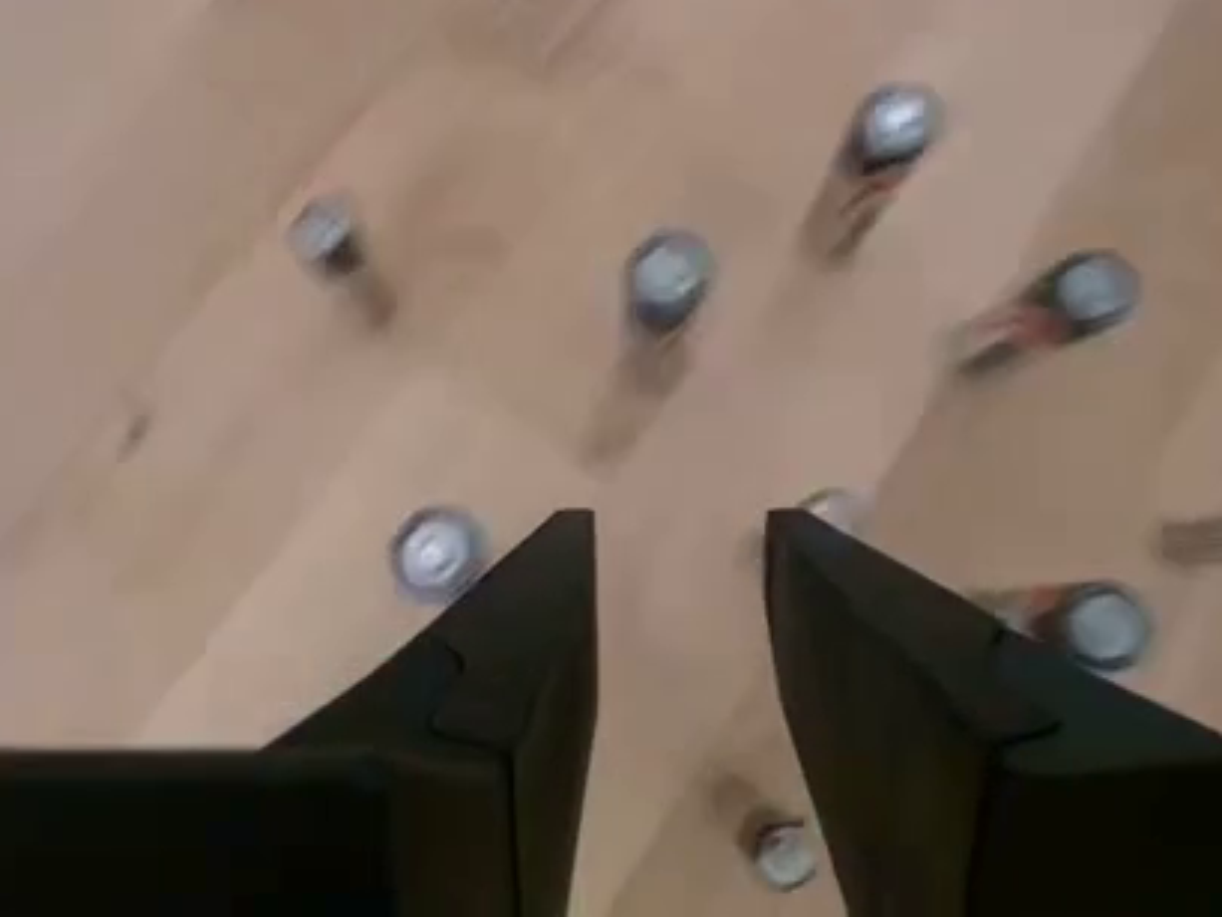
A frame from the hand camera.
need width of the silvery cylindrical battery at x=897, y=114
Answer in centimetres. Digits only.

1.4

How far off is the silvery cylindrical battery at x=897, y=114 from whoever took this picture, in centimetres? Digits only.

17.1

